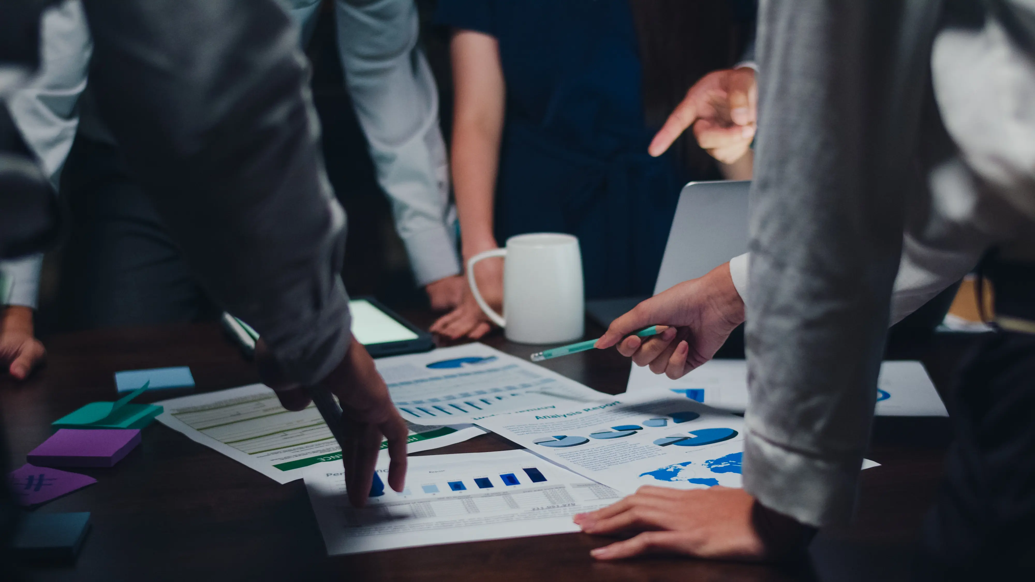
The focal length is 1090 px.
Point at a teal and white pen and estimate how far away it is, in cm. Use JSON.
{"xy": [590, 344], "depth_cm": 89.4}
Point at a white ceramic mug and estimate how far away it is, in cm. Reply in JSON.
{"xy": [537, 288], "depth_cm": 101.9}
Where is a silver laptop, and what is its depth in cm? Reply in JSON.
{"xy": [705, 231], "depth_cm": 92.6}
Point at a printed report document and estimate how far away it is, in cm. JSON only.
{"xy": [637, 440], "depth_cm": 78.4}
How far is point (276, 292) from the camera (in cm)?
59.3
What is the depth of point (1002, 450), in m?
0.54
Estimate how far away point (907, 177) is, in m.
0.60
